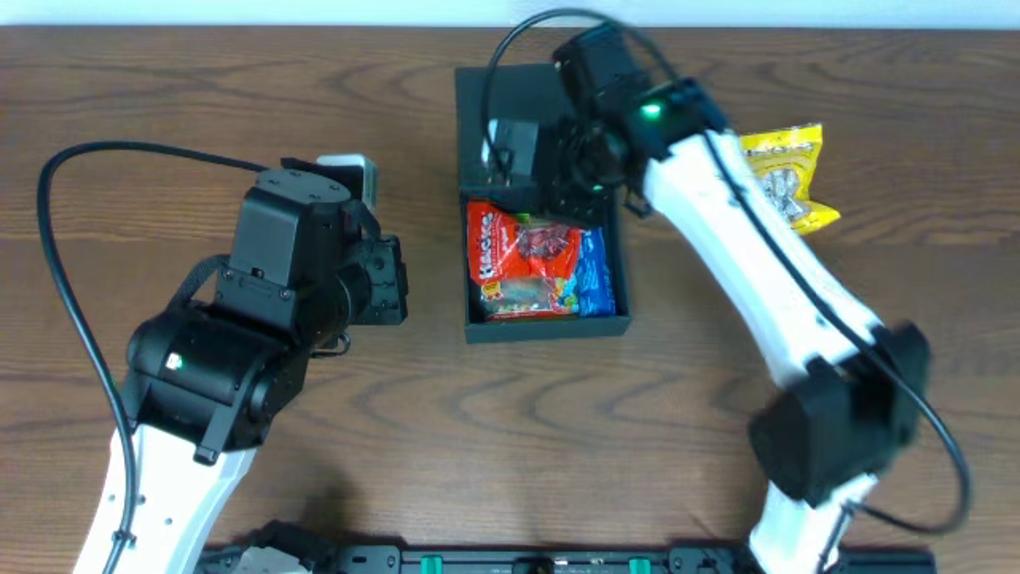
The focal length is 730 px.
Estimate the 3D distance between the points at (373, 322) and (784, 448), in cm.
31.0
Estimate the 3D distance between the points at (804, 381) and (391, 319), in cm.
29.7
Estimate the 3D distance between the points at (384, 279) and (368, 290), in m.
0.01
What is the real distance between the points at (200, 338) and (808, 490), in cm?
39.2
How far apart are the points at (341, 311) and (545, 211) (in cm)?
24.6
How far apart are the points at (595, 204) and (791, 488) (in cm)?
32.0
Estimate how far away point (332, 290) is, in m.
0.50
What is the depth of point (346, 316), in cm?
52.3
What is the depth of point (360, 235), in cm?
56.7
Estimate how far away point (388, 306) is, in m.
0.56
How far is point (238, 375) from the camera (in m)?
0.39
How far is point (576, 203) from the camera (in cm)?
69.8
